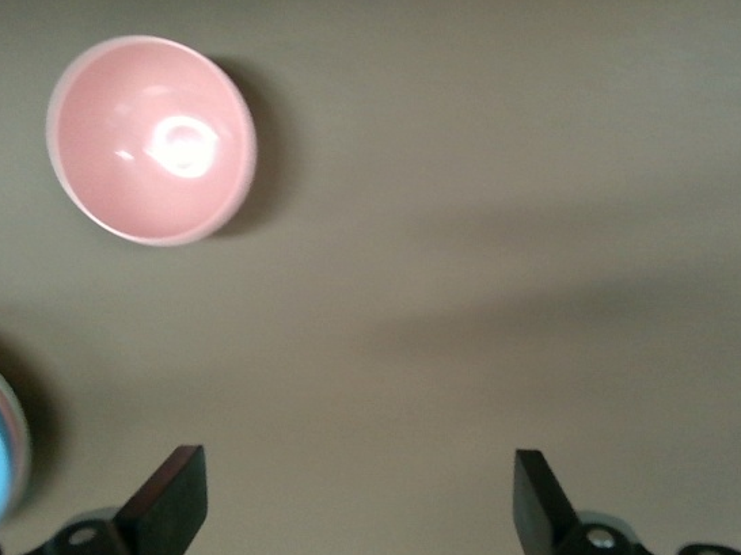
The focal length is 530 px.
[request] What depth would a depth sensor at the camera report for the pink bowl seen at [154, 147]? (Unit: millimeters)
[reply] 389
[request] The pink bowl seen at [154, 147]: how wide? (Unit: millimeters)
[reply] 141
